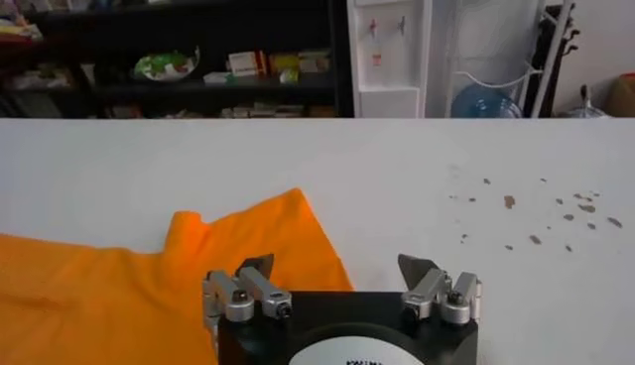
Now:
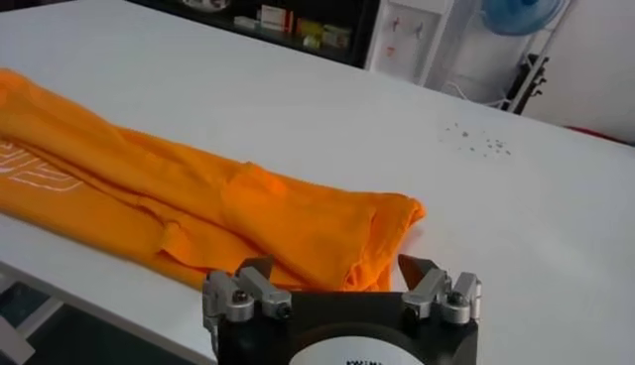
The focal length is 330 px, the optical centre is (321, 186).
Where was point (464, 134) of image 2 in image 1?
[509, 200]
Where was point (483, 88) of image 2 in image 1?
[501, 64]
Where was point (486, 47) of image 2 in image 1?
[489, 17]
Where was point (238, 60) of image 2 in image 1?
[124, 168]
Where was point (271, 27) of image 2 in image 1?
[244, 74]
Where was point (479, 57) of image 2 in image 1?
[485, 30]
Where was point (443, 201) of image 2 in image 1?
out of view
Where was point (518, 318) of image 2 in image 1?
out of view
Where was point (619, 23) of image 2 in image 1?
out of view
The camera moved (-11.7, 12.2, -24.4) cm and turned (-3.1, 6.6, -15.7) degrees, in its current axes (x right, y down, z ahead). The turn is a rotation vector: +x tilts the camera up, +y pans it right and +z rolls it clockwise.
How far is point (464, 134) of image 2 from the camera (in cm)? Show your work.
Match in image 1: (509, 200)
Lens distortion: small
Without the rotation = (509, 200) rotated by (3.1, -6.6, 15.7) degrees = (454, 224)
Shift in y = 224 − 134 = 90 px
Pixels from centre = 224 − 186 = 38 px
Depth = (focal length × move down − pixels from centre × move ahead) / shift = (330 × 12.2 − 38 × (-24.4)) / 90 = (4026 − (-927.2)) / 90 = 4953.2 / 90 = 55.0 cm
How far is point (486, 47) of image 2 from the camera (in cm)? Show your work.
Match in image 1: (489, 17)
Lens distortion: small
Without the rotation = (489, 17) rotated by (3.1, -6.6, 15.7) degrees = (487, 50)
Shift in y = 50 − 47 = 3 px, too small to triangulate
Estimated depth ≈ 167.3 cm
